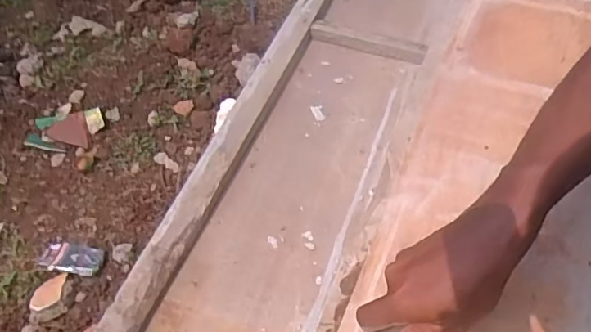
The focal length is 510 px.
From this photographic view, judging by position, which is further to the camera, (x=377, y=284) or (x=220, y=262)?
(x=220, y=262)

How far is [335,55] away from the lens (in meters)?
1.081

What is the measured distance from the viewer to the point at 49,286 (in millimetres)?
853

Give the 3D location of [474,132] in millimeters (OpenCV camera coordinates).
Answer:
(189, -35, 539)

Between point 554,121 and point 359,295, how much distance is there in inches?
8.61

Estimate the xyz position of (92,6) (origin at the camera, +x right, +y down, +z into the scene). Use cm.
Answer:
(-51.7, -40.8, 130.2)

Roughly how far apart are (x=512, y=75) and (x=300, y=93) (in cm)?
51.8

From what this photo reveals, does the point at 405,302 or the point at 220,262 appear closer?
the point at 405,302

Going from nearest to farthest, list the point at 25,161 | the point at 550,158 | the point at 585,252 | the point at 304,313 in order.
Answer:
the point at 550,158 < the point at 585,252 < the point at 304,313 < the point at 25,161

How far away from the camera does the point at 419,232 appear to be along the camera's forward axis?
48.5cm

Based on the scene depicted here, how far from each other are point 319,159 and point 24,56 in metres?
0.742

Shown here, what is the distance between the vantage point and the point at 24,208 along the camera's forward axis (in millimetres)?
966

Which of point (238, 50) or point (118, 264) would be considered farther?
point (238, 50)

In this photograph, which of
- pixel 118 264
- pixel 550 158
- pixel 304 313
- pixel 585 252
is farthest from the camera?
pixel 118 264

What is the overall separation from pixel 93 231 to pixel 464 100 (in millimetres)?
690

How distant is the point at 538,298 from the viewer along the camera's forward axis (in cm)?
44.2

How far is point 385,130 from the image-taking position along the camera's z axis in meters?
0.955

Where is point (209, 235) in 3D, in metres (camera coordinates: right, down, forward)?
(-0.143, 0.116, 0.853)

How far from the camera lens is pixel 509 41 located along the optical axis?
60.4cm

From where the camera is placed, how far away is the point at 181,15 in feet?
3.929

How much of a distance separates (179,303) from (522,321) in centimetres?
52.0

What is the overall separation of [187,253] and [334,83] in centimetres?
45.4

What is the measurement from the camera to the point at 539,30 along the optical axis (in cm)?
60.6
